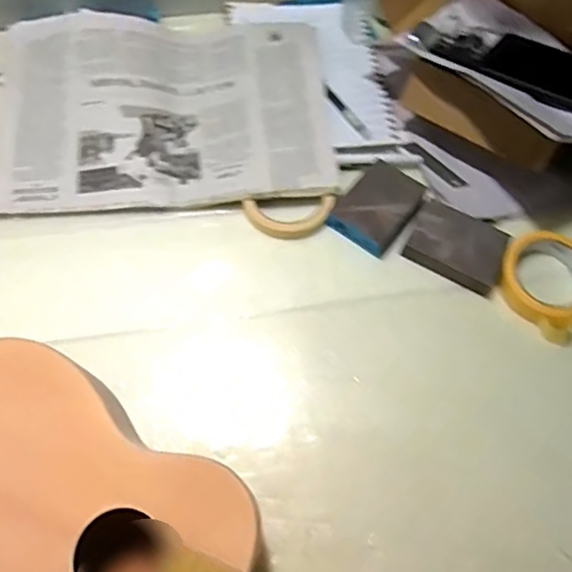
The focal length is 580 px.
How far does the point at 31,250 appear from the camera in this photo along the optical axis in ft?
2.01

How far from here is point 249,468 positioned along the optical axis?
20.67 inches

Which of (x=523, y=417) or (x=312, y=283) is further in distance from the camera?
(x=312, y=283)

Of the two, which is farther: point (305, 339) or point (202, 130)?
point (202, 130)

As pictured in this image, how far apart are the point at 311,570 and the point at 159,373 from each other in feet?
0.74

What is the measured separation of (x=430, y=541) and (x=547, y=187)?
16.55 inches

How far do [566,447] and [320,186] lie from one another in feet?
1.17

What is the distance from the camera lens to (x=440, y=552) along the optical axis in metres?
0.49

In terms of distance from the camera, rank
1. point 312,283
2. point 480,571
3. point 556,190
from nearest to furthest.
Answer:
point 480,571
point 312,283
point 556,190

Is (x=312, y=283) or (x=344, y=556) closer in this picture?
(x=344, y=556)

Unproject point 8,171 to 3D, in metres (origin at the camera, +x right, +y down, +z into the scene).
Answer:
(-0.313, -0.130, 0.650)

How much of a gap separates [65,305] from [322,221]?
286 mm

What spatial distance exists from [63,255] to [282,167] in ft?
0.84

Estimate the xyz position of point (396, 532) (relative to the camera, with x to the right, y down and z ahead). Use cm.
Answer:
(9.6, 21.4, 50.1)

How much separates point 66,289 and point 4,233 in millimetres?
92

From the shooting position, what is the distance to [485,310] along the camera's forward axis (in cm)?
59.4

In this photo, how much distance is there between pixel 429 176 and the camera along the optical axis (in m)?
0.66

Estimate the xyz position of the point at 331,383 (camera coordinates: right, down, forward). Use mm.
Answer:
(44, 94, 560)

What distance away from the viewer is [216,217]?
630mm

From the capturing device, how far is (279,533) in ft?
1.63

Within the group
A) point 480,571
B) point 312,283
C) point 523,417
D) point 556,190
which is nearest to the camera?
point 480,571

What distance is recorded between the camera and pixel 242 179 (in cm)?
64.5

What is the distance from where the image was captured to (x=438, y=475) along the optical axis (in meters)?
0.53
